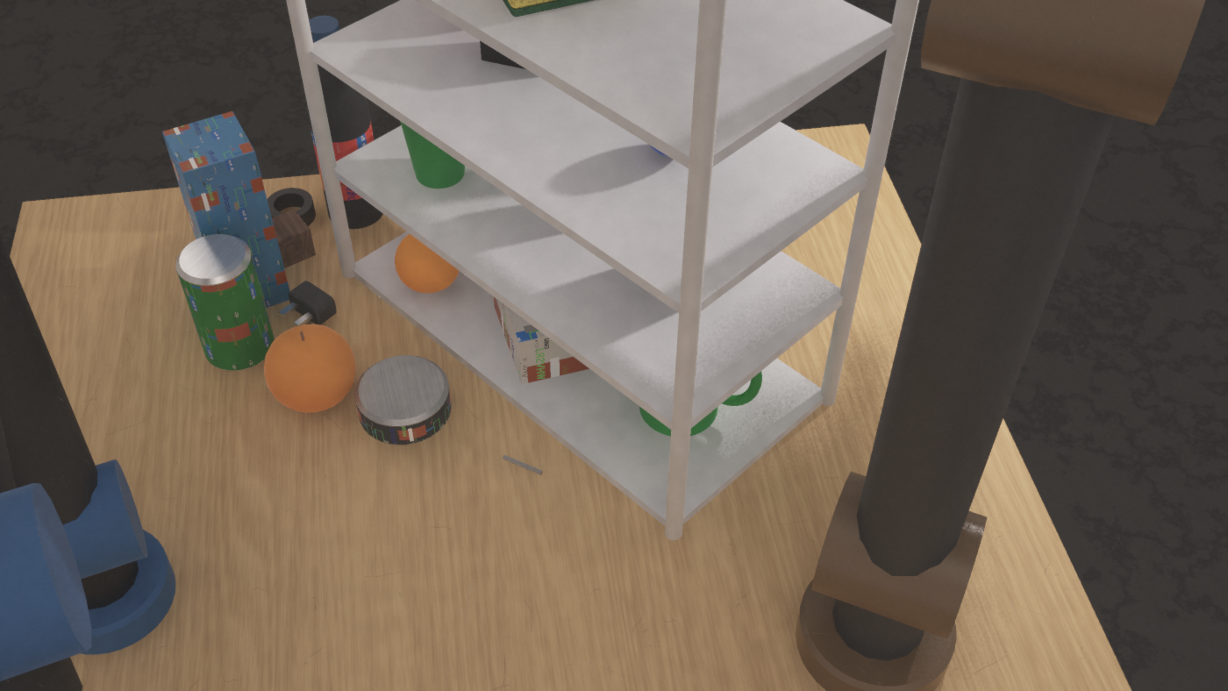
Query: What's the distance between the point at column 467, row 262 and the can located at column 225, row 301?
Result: around 9 in
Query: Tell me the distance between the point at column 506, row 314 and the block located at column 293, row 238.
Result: around 10 in
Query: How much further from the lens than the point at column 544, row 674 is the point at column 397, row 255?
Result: around 10 in
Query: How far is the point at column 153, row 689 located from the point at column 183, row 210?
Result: around 22 in
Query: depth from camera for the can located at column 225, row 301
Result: around 45 in
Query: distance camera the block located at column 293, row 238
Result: around 51 in
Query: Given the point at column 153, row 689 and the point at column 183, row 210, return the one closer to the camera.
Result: the point at column 153, row 689
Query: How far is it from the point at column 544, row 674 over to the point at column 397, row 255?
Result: around 18 in
